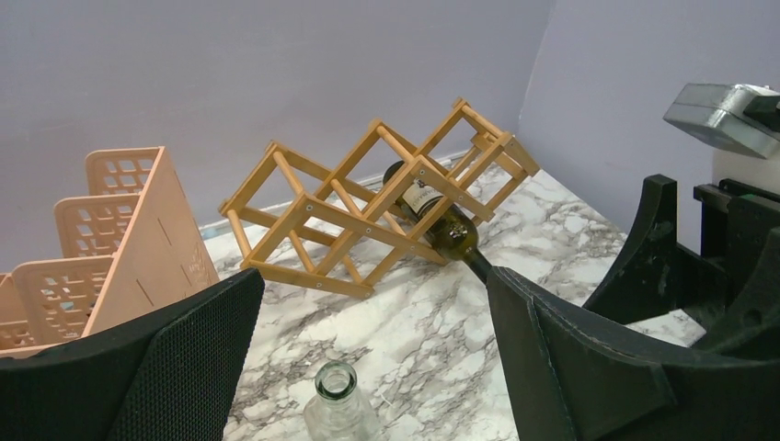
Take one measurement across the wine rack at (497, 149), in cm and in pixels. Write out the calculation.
Real span ~ 46.7 cm
Edges: (235, 238), (538, 169)
Apparent span = sqrt((538 - 235)**2 + (238 - 169)**2) = 311 px
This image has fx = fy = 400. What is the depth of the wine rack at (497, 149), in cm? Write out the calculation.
Depth = focal length * real span / apparent span = 400 * 46.7 / 311 = 60.1 cm
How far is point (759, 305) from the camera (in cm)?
17.9
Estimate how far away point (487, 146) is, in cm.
66.0
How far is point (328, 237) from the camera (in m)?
0.671
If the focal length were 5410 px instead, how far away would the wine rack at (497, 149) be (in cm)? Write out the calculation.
Depth = focal length * real span / apparent span = 5410 * 46.7 / 311 = 812.4 cm
